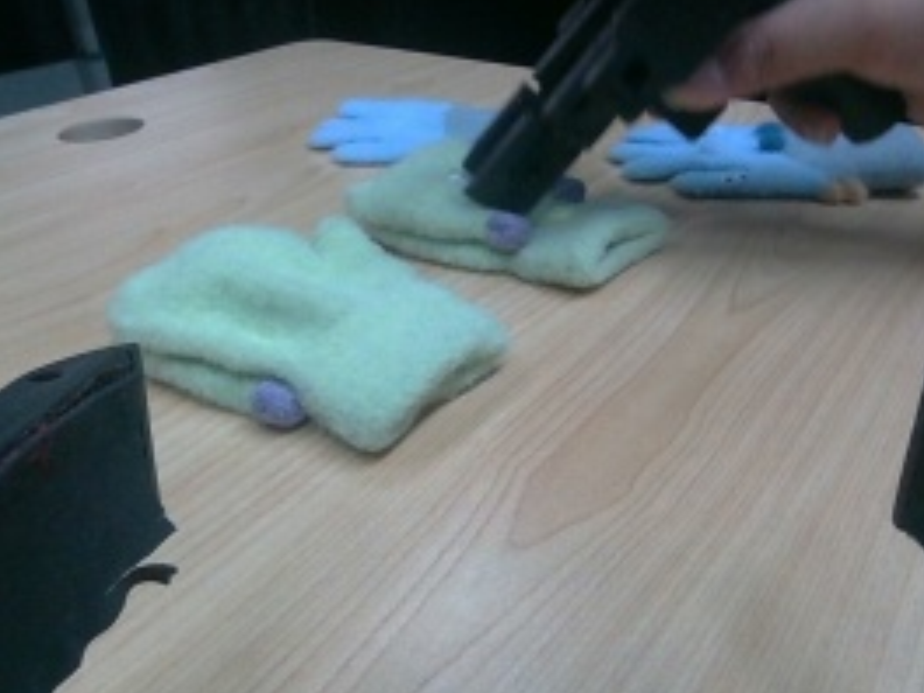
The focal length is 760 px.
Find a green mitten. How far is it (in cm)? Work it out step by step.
Position in the image: (292, 327)
Opposite edges: (167, 263), (463, 390)
Size in pixels = √((463 - 167)² + (390 - 263)²) = 322 px
Real size ≈ 10.0 cm
Depth = focal length · real size / size in pixels = 760 · 10.0 / 322 = 23.6 cm
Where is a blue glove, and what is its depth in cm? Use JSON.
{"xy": [750, 162], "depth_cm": 34.4}
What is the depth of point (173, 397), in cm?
22.6
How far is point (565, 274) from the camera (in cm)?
26.7
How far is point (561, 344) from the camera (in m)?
0.243
